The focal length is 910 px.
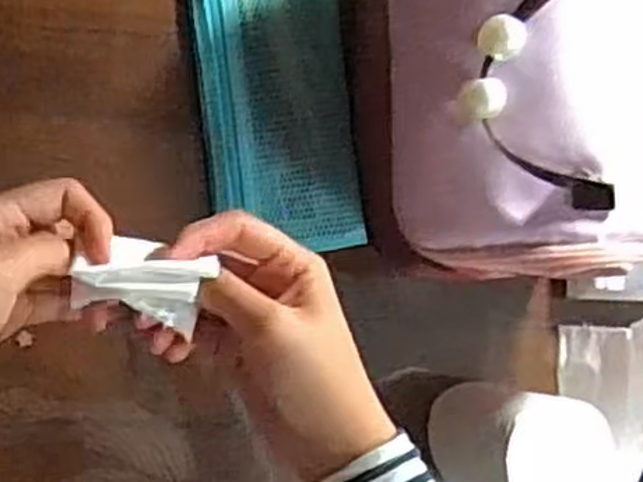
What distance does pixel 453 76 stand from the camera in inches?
20.83

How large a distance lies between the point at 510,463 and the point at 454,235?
0.144 meters

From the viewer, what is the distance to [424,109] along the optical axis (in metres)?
0.549

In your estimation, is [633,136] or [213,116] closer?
[633,136]

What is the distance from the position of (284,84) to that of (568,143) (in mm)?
210

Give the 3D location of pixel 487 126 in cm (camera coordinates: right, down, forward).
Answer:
(8.9, -6.3, 52.2)

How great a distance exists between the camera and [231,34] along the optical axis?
2.063ft

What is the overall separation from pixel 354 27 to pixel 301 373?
335mm

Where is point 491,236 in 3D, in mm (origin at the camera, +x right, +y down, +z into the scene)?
(95, -2, 536)

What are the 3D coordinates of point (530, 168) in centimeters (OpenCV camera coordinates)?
(11.3, -4.0, 52.3)

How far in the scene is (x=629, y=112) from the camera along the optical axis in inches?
21.22

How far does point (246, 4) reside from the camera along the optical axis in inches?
24.93

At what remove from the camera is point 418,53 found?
547mm

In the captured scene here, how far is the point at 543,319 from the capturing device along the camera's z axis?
71.6 cm

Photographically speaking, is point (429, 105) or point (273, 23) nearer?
point (429, 105)

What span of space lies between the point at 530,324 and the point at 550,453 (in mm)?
163

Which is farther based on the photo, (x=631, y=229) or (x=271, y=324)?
(x=631, y=229)

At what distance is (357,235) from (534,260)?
0.151m

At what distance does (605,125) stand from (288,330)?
0.775ft

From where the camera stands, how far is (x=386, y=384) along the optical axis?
76.7cm

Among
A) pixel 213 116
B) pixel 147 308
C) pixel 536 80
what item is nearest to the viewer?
pixel 147 308

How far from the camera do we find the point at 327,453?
1.296 ft

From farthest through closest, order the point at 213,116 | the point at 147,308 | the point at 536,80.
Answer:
the point at 213,116
the point at 536,80
the point at 147,308
